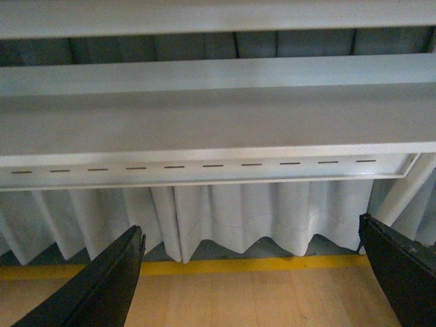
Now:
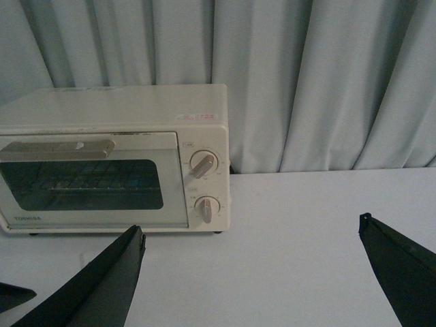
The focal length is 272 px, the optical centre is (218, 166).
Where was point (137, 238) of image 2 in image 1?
on the gripper
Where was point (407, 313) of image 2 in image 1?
on the gripper
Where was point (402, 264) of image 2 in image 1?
on the gripper
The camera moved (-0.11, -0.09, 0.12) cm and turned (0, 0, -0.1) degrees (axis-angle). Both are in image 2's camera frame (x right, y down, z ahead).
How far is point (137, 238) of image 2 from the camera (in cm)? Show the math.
In image 1: it moves with the camera, so can't triangulate
Depth by eye ~ 9.7 cm
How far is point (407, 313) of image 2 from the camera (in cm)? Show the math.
In image 1: it moves with the camera, so can't triangulate
Depth by eye ~ 7.9 cm
